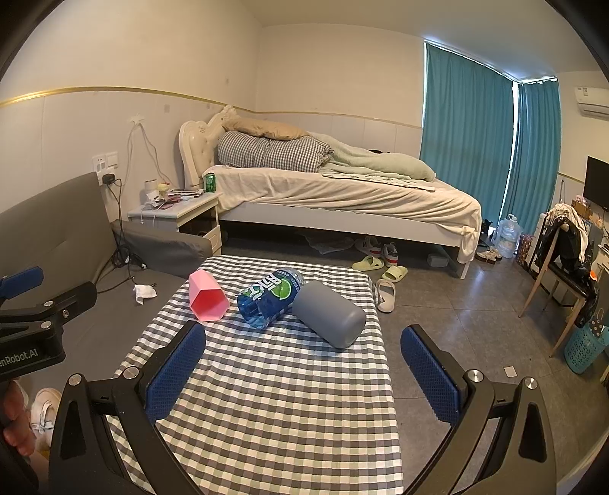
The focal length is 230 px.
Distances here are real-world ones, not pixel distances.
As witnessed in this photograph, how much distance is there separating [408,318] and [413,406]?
0.53 m

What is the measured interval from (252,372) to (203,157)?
1.64 metres

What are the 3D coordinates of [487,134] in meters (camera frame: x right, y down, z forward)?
(2.535, -1.671, 2.169)

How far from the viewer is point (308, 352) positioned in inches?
13.09

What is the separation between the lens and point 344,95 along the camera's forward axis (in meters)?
2.32

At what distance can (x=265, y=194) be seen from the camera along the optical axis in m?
1.49

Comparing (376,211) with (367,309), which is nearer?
(367,309)

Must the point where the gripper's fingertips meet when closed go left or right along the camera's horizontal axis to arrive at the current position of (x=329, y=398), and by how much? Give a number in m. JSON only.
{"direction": "right", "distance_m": 0.032}

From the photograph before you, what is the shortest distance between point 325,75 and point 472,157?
7.162 ft

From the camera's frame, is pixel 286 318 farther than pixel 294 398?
Yes

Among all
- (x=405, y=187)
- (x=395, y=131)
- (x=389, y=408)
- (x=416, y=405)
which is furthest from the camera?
(x=395, y=131)

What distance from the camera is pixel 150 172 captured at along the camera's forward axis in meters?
1.16

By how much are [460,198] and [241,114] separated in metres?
2.28

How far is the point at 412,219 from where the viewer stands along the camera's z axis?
1382mm

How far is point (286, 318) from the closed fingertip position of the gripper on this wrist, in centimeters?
28.0

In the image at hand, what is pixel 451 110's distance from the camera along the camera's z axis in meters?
2.17

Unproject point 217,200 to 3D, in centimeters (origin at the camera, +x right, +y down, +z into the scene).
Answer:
(-56.4, -35.9, 143.1)

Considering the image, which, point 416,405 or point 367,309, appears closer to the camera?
point 367,309

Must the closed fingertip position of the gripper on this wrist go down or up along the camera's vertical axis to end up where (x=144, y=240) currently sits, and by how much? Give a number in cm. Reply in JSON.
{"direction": "up", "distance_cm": 10.3}

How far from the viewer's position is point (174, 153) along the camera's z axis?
52.91 inches

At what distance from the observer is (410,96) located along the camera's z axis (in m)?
2.21

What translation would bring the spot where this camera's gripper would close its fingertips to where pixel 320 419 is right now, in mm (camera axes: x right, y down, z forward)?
(19, 160, 105)

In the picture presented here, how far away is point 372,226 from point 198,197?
1080 mm

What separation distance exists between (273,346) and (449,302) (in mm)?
1340

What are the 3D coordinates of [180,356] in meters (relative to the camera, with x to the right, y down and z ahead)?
(-0.051, 0.041, 0.081)

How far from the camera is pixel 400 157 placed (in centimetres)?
179.8

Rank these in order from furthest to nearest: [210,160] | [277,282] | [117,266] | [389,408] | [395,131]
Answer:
[395,131]
[210,160]
[117,266]
[277,282]
[389,408]
